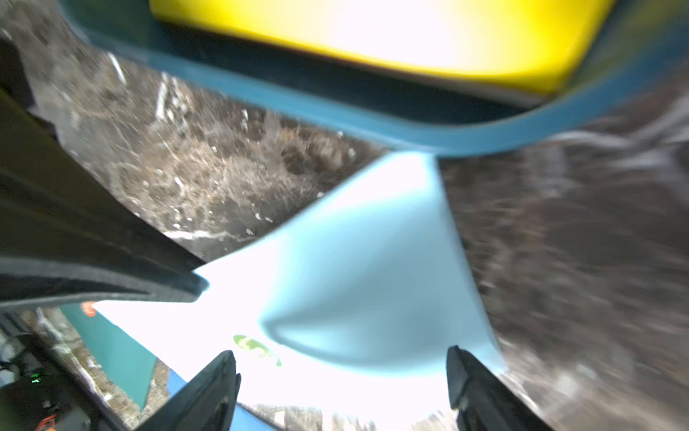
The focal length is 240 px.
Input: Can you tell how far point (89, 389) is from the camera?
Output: 282 millimetres
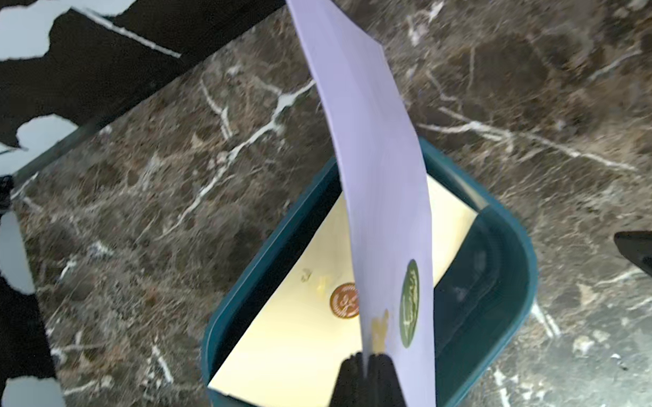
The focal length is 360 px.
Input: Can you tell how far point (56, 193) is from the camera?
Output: 449 millimetres
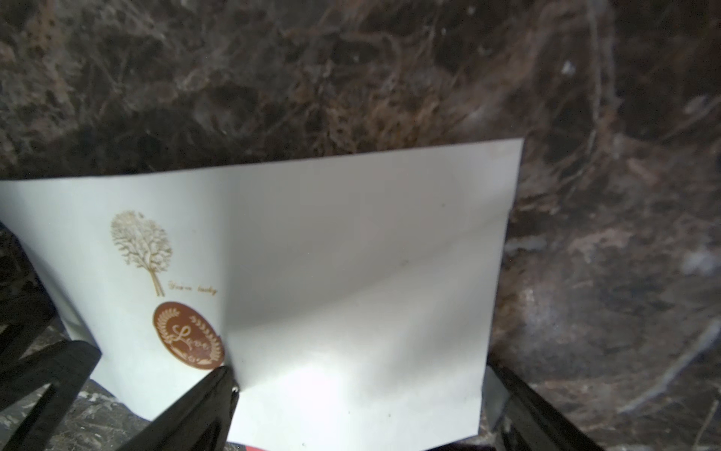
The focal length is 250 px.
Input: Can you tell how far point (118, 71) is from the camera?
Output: 86 millimetres
